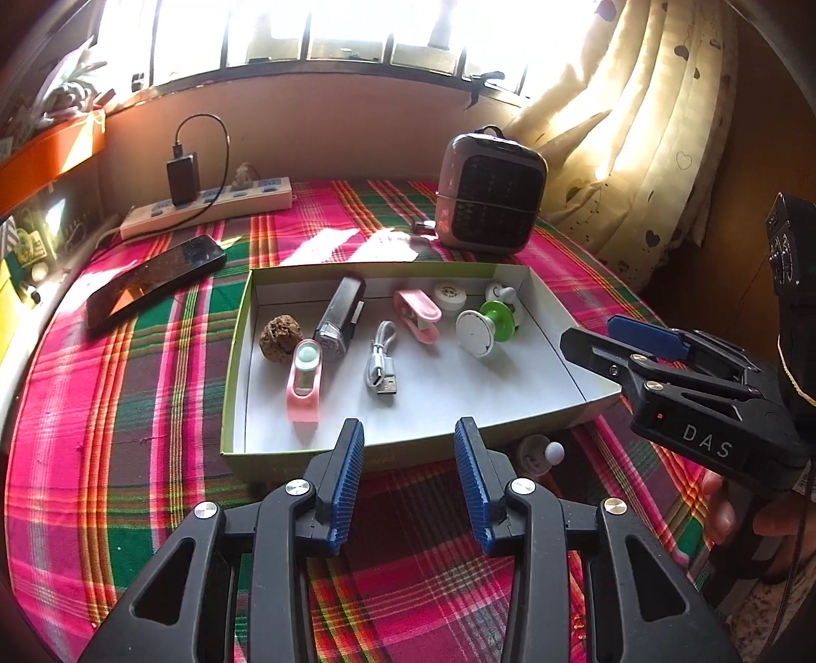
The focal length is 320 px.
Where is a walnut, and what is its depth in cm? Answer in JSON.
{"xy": [277, 338], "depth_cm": 17.4}
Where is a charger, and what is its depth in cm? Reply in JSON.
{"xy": [182, 178], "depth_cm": 27.8}
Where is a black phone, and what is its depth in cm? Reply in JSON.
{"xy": [153, 285], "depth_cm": 20.9}
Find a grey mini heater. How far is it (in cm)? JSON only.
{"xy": [489, 196], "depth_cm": 28.5}
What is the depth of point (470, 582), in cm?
12.0
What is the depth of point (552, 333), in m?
0.244
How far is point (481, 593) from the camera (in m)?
0.116
